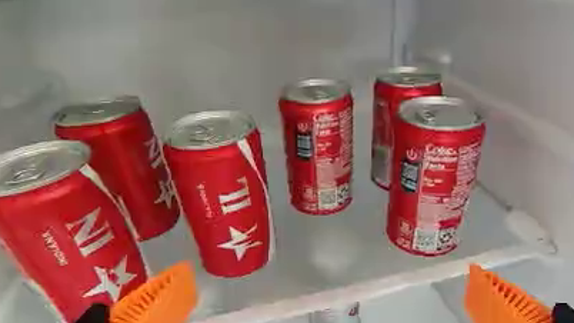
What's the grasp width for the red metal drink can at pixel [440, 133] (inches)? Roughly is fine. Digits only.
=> 2
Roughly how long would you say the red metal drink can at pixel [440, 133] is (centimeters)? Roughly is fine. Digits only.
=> 11
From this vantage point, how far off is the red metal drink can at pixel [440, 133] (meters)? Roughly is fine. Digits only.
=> 0.20
